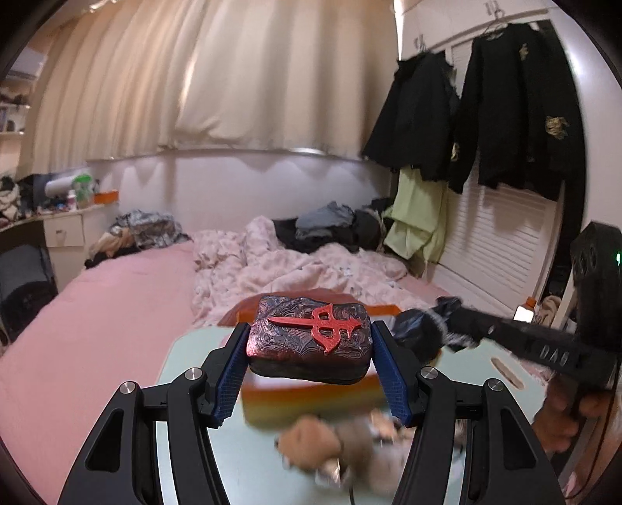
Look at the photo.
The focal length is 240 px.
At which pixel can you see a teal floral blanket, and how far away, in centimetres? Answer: This photo doesn't show any teal floral blanket.
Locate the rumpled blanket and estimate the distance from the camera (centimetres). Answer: x=296, y=272, 71.3cm
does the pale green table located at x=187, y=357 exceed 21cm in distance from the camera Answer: yes
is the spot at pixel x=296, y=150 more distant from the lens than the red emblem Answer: yes
